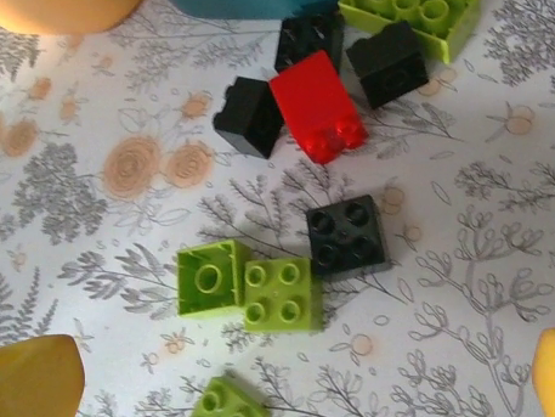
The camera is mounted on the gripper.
- From the viewpoint of someone looking back toward the camera, is the black cube at pixel (249, 116) left of the oblong lime brick at pixel (412, 6)?
- No.
- Suppose the camera were aimed squarely at the oblong lime brick at pixel (412, 6). Which way, left or right, should it pan to center the black cube at pixel (249, 116)?
- Left.
- A scan reads the image's pixels row by row starting from the top. Which does it reach first, the red brick at pixel (320, 106) or the black square?
- The red brick.
